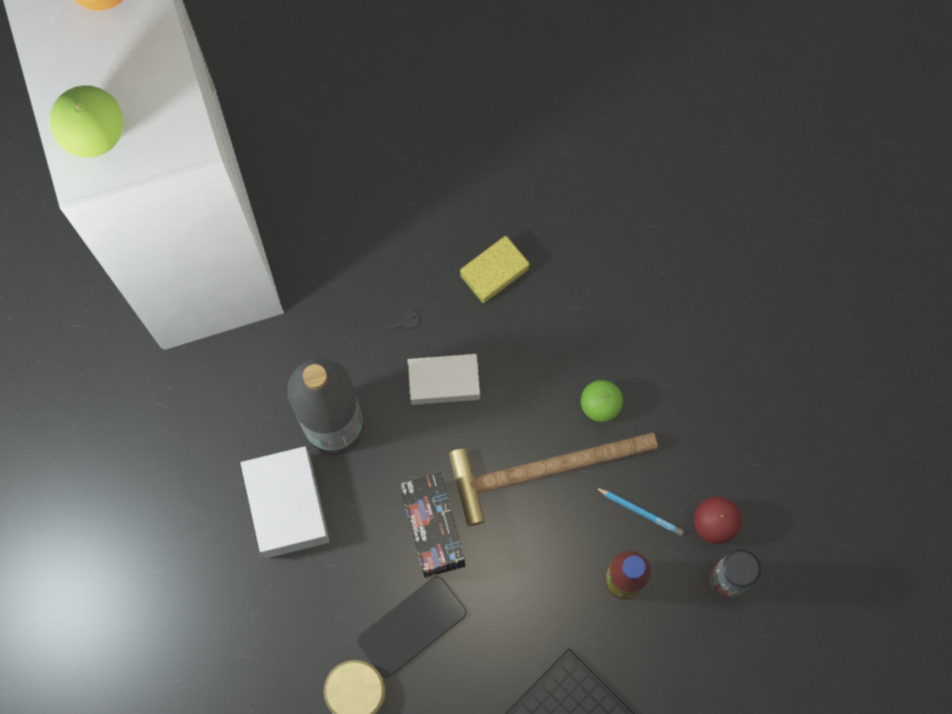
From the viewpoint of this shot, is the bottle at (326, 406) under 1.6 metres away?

no

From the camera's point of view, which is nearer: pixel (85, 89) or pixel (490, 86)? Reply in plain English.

Pixel (85, 89) sits closer.

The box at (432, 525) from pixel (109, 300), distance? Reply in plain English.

0.61 metres

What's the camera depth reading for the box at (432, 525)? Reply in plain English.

2.30 metres from the camera.

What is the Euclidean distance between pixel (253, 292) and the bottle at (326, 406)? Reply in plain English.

They're about 0.26 metres apart.

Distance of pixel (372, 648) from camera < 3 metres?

yes

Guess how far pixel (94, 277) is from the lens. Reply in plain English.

It's about 2.47 metres away.

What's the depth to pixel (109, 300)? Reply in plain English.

Approximately 2.46 metres.

